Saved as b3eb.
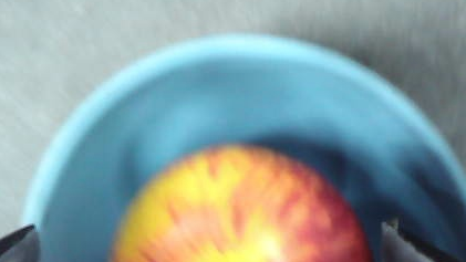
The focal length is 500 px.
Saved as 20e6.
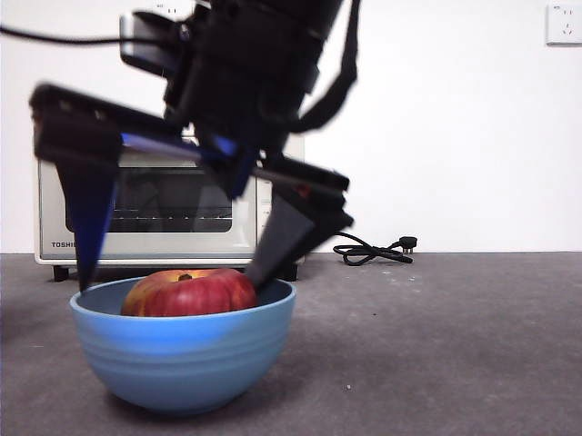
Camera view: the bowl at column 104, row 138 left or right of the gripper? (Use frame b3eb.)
Left.
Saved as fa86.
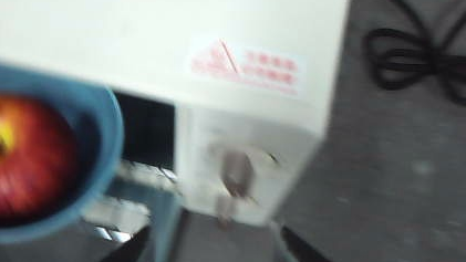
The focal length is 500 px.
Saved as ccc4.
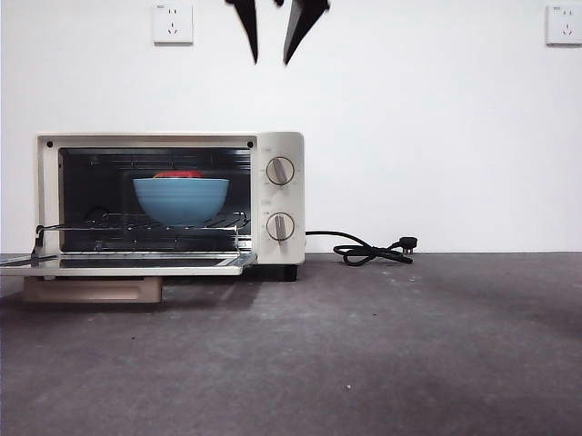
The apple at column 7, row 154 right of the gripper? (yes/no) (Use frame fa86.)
No.
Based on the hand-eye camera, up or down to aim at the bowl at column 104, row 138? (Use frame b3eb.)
Up.
